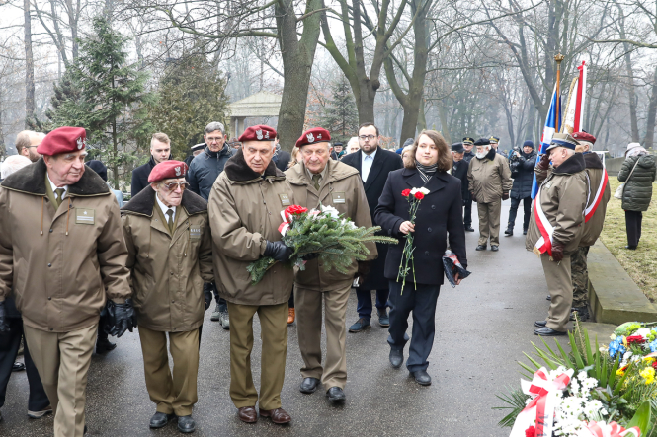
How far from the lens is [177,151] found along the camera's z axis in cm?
2142

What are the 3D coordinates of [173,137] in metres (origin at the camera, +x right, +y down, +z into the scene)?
(-4.92, -2.56, 21.39)

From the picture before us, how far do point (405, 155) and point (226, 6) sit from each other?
30.6 ft

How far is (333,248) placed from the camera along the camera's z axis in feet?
16.3

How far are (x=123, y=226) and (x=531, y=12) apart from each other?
131 ft

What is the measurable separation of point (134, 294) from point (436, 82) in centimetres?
3104

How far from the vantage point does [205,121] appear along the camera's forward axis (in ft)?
76.5

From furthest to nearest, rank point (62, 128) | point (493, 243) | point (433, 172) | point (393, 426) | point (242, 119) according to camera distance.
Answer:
point (242, 119), point (493, 243), point (433, 172), point (393, 426), point (62, 128)

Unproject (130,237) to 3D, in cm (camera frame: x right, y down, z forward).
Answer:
(-133, 13, 450)

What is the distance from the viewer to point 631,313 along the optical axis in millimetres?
7508

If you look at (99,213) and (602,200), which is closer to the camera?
(99,213)

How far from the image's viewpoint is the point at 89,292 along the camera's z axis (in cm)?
402

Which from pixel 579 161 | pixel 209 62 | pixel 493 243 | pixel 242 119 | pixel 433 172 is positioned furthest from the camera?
pixel 242 119

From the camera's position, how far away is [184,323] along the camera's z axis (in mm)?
4554

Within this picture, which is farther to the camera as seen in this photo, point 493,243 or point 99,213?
point 493,243

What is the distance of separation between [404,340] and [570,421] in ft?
8.73

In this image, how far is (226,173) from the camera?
4.90 m

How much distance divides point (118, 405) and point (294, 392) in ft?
4.68

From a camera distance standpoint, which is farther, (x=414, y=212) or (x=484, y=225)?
(x=484, y=225)

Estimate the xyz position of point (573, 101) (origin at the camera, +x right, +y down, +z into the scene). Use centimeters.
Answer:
(345, -165, 1012)

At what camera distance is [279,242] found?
4.80 m

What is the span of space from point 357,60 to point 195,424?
15933 mm

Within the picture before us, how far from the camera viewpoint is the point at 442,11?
2697 cm
